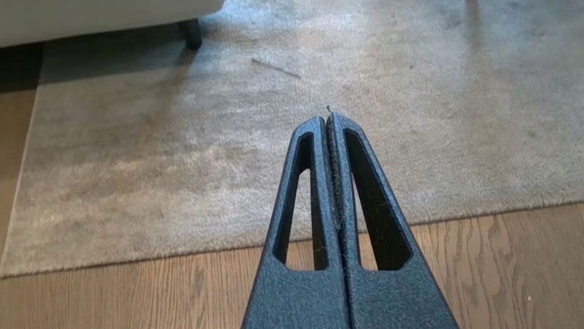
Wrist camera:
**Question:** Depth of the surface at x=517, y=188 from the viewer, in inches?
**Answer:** about 29.7 inches

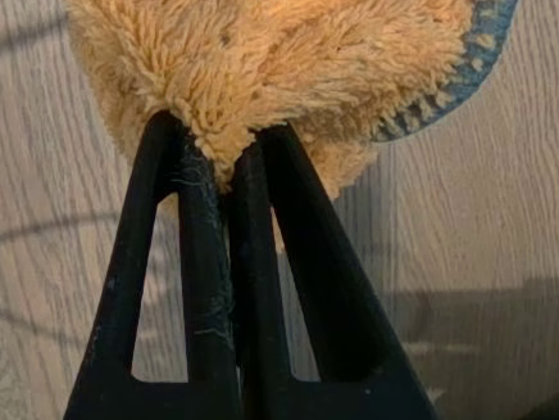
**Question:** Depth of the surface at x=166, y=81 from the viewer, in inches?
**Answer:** about 5.2 inches

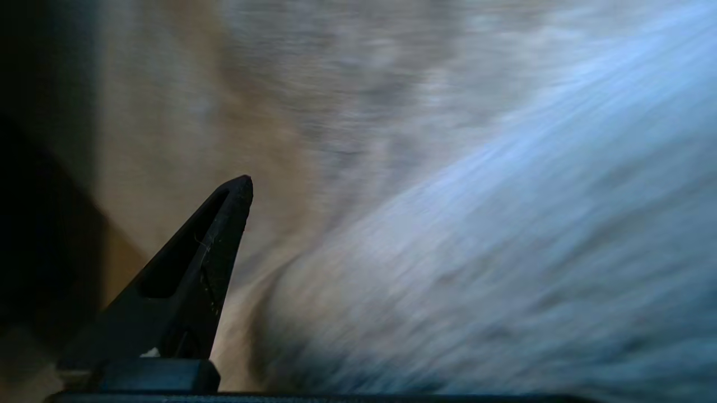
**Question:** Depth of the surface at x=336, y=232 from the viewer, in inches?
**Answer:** about 8.8 inches

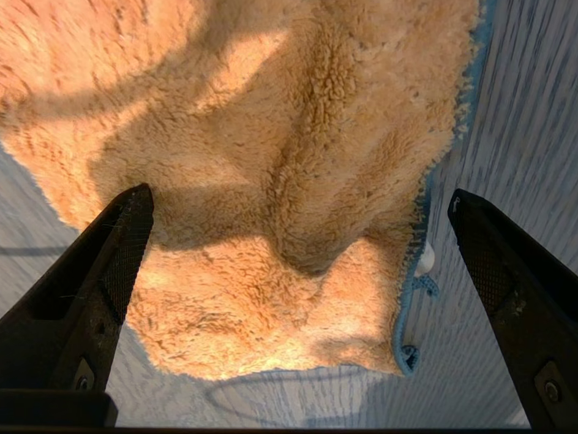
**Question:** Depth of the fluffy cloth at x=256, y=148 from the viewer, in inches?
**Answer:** about 4.7 inches

